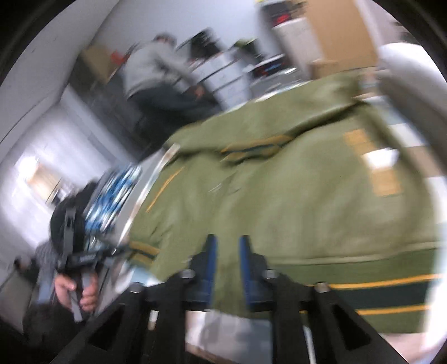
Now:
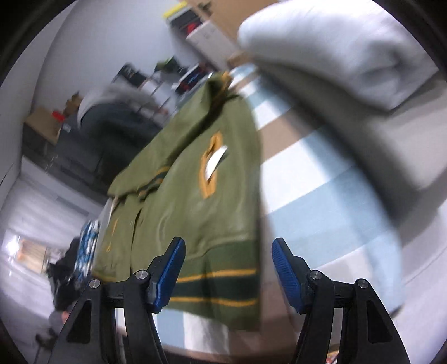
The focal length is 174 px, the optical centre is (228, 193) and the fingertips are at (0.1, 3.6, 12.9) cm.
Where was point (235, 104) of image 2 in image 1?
[372, 111]
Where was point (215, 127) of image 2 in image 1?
[353, 123]
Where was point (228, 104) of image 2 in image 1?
[364, 109]
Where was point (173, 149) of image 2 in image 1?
[300, 123]
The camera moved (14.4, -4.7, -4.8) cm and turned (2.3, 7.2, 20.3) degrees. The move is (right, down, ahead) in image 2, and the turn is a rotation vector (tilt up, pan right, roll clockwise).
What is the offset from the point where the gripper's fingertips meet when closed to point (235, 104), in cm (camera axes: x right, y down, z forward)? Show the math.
Match in image 1: (372, 111)
Lens distortion: too large to triangulate
Depth ~ 27.1 cm
Right of the camera ~ 1.2 cm
Down from the camera ~ -15.3 cm
Offset = (right, down, depth) - fingertips = (1.2, -15.3, 27.1) - (0.1, 3.6, 12.9) = (1.1, -18.9, 14.2) cm
Between the fingers? no
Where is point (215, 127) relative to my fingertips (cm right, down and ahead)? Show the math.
Match in image 1: (353, 123)
Lens distortion: too large to triangulate
Depth ~ 27.0 cm
Right of the camera ~ -2.2 cm
Down from the camera ~ -10.8 cm
Offset = (right, down, depth) - fingertips = (-2.2, -10.8, 27.0) - (0.1, 3.6, 12.9) = (-2.3, -14.4, 14.1) cm
Between the fingers? no
